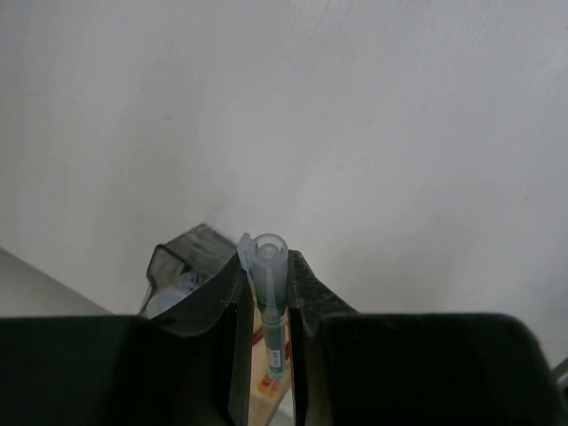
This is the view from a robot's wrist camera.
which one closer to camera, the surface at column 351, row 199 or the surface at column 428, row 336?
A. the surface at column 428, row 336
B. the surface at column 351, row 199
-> A.
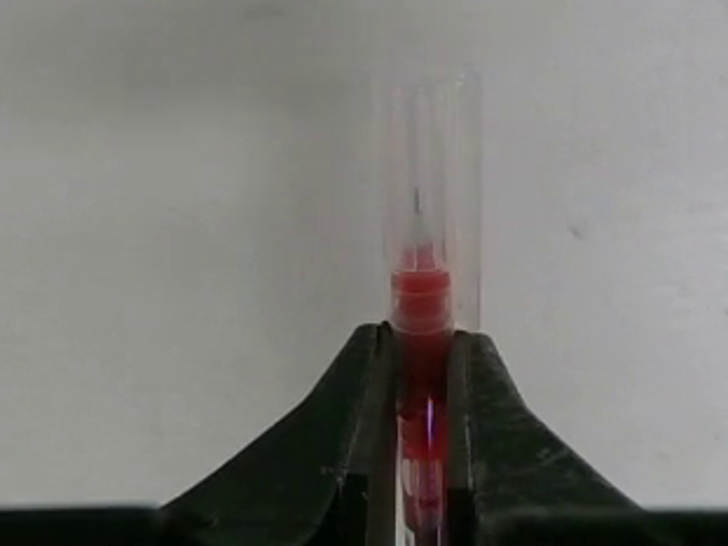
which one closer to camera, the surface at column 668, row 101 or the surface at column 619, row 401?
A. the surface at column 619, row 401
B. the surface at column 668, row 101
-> B.
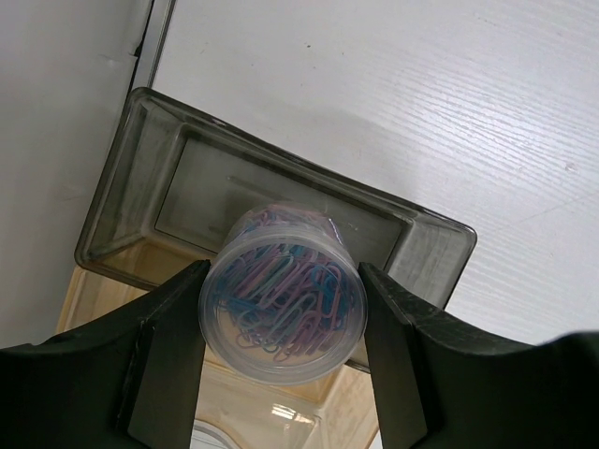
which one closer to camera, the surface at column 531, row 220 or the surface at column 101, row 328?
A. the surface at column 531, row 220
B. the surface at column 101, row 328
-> B.
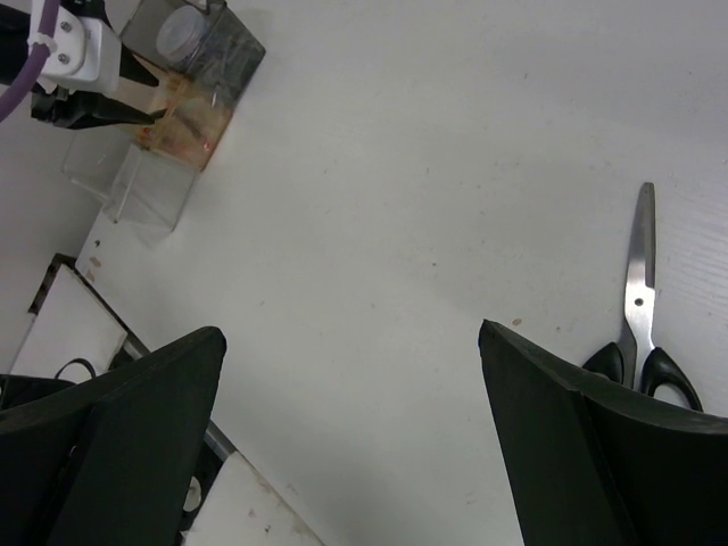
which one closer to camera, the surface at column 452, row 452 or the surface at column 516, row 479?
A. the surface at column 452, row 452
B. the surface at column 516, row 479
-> B.
